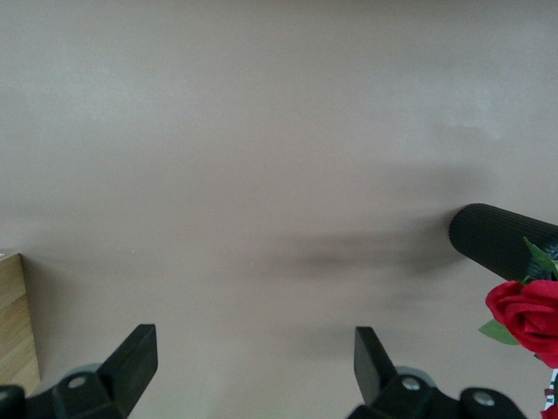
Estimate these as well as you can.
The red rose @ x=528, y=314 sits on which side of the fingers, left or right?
Right for the red rose @ x=528, y=314.
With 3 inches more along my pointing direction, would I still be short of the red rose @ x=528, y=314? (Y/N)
Y
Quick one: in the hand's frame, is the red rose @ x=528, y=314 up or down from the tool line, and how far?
Move the gripper 1.8 inches down.
